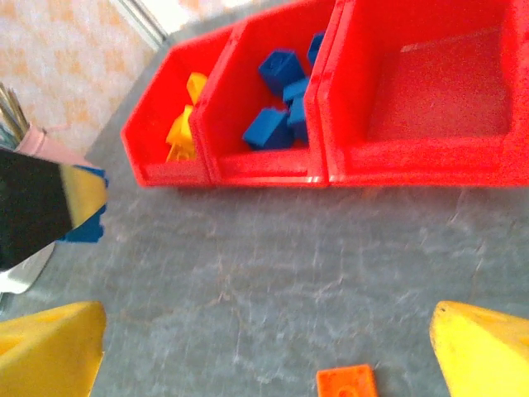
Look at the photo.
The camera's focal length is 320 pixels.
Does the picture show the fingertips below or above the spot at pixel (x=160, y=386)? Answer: Above
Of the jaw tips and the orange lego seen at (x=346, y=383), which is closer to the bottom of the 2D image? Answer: The orange lego seen at (x=346, y=383)
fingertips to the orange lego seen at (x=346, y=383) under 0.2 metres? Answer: Yes
